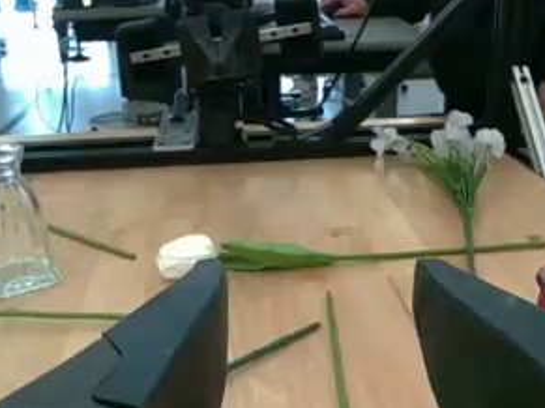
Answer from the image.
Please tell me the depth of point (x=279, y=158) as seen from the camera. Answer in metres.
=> Roughly 0.769 metres.
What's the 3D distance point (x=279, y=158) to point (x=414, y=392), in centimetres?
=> 45.2 centimetres
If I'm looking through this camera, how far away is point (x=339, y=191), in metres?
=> Roughly 0.658 metres from the viewpoint.
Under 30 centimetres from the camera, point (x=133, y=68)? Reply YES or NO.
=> NO
